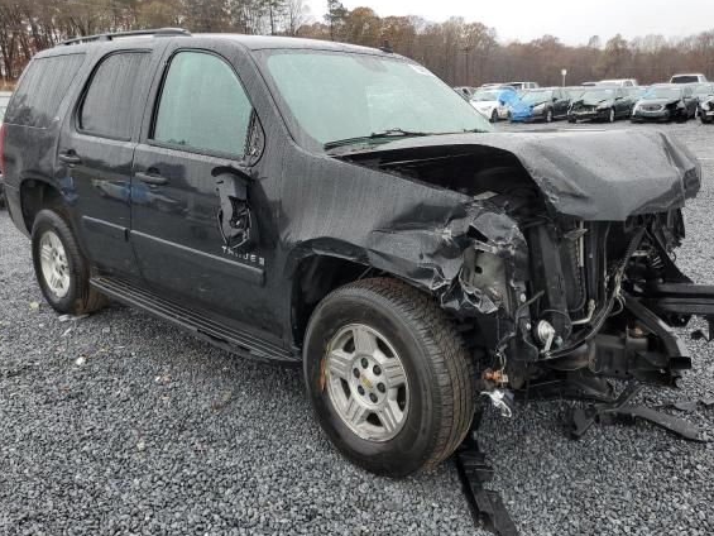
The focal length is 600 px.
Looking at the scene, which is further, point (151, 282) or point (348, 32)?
point (348, 32)

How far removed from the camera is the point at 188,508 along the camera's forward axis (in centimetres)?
249

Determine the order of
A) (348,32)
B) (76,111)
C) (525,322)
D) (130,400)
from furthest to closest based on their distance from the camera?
(348,32), (76,111), (130,400), (525,322)

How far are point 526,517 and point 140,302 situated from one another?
8.51 feet

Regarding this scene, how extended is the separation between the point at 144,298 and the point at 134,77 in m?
1.38

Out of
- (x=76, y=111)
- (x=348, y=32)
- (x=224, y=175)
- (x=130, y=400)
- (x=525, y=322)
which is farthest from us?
(x=348, y=32)

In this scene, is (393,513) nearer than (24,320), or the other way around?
(393,513)

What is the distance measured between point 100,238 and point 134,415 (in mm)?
1323

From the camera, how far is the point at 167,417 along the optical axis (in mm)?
3220

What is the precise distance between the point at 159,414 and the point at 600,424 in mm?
2308

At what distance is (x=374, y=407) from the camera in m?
2.66

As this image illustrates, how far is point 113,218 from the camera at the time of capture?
3.78 meters

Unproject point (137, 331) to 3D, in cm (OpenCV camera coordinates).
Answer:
(-160, 47, 440)

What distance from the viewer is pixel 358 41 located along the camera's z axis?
7038cm

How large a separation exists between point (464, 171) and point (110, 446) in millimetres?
2154

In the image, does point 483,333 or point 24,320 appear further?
point 24,320

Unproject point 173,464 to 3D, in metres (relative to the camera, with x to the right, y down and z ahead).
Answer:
(-0.85, 0.91, 2.80)

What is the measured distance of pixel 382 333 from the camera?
8.18 ft

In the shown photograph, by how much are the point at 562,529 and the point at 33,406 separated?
9.24 ft

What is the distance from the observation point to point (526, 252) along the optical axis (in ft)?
7.22

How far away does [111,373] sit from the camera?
376 centimetres

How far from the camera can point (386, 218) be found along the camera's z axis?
7.93ft

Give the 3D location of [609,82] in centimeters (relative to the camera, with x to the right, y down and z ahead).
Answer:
(1518, -1112, 3517)
